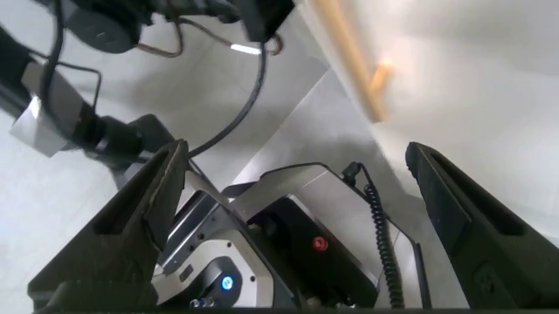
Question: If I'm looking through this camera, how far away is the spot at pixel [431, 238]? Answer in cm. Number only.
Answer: 68.9

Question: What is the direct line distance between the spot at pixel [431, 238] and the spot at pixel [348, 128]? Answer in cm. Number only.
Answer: 37.4

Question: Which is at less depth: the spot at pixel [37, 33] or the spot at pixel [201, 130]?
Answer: spot at pixel [37, 33]

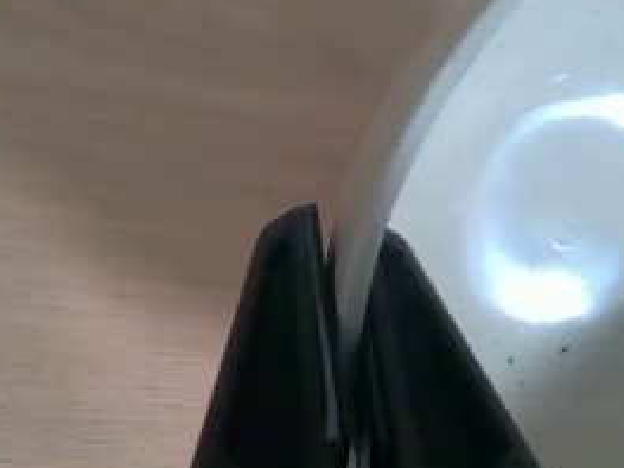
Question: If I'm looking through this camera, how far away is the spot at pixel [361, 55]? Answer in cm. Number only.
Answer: 20.2

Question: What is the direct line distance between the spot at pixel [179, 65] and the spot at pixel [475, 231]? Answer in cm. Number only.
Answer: 7.6

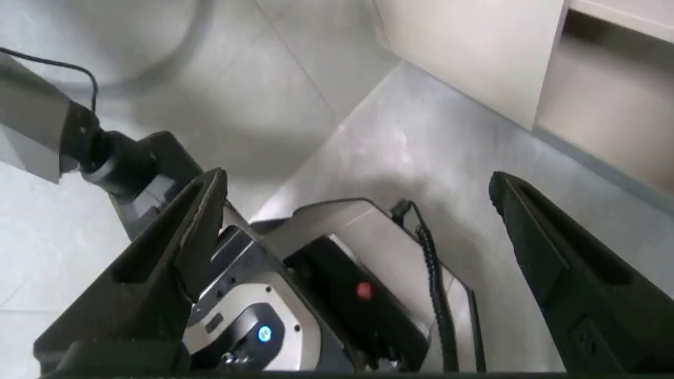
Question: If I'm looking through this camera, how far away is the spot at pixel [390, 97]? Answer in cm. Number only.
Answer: 99.1

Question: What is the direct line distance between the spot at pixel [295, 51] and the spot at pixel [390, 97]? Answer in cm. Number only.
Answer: 33.5

